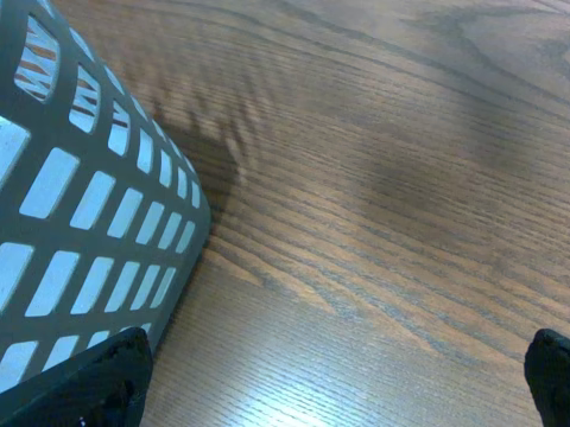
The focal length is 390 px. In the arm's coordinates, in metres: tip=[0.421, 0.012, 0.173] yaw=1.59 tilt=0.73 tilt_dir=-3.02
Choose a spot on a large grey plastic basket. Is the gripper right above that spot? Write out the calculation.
Large grey plastic basket: at (82, 212)
Where the gripper would land: (357, 331)
Offset right in the picture ≈ -0.104 m
Offset up in the picture ≈ 0.047 m
Picture right, in the arm's axes = (cos(yaw), sin(yaw)) = (cos(1.59), sin(1.59)) = (-0.019, 1.000)
Picture up, in the arm's axes = (-sin(yaw), cos(yaw)) = (-1.000, -0.019)
Move = offset right × picture right + offset up × picture up = -0.104 × (-0.019, 1.000) + 0.047 × (-1.000, -0.019) = (-0.045, -0.105) m
Goal = tip + move = (0.421, 0.012) + (-0.045, -0.105) = (0.376, -0.093) m
Distance to move = √((-0.045)² + (-0.105)²) = 0.114 m
Lined up (within 0.02 m)? 0.114 ≥ 0.02, so no
